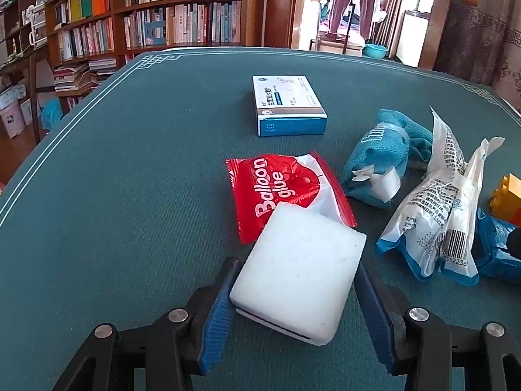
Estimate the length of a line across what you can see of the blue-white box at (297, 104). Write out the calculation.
Physical size ~ 6.3 cm
Edge pixels: (255, 106), (321, 103)
Size in the image = sqrt((321 - 255)**2 + (106 - 103)**2) = 66 px
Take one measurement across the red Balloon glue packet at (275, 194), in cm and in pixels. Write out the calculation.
Physical size ~ 6.7 cm
Edge pixels: (233, 202), (338, 184)
Size in the image = sqrt((338 - 233)**2 + (202 - 184)**2) = 107 px
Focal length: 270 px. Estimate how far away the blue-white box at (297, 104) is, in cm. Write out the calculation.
Distance from the camera = focal length * physical size / size in the image = 270 * 6.3 / 66 = 25.8 cm
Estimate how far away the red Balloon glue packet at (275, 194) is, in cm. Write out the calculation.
Distance from the camera = focal length * physical size / size in the image = 270 * 6.7 / 107 = 16.9 cm
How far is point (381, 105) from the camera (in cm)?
31.2
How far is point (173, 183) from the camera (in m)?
0.19
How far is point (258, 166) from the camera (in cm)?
17.1
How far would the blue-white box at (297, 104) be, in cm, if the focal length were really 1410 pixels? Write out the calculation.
Distance from the camera = focal length * physical size / size in the image = 1410 * 6.3 / 66 = 134.6 cm
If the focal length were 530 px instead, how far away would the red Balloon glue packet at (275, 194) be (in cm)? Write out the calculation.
Distance from the camera = focal length * physical size / size in the image = 530 * 6.7 / 107 = 33.2 cm
